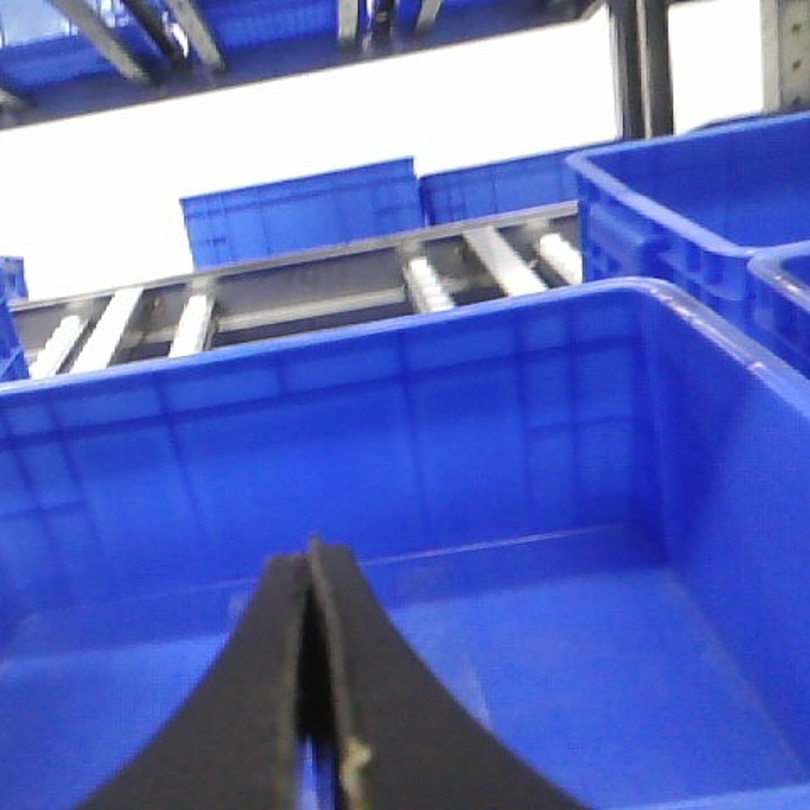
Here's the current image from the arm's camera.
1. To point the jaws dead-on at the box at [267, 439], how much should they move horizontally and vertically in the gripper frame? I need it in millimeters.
17 mm to the left, then 125 mm down.
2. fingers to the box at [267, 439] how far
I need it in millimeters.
360 mm.
